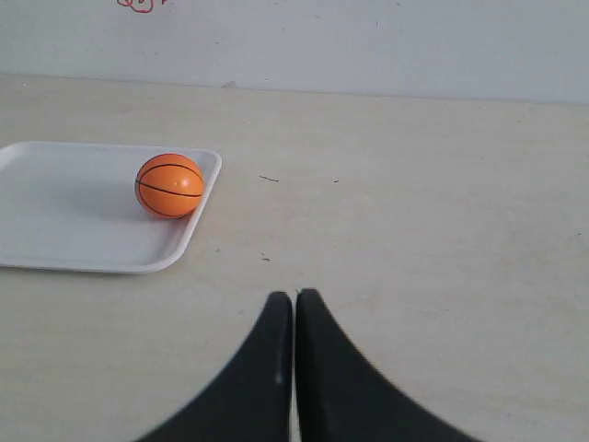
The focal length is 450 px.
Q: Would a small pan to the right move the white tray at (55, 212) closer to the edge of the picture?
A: Yes
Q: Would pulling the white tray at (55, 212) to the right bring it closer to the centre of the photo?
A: Yes
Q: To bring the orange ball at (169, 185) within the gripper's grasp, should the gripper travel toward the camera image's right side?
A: No
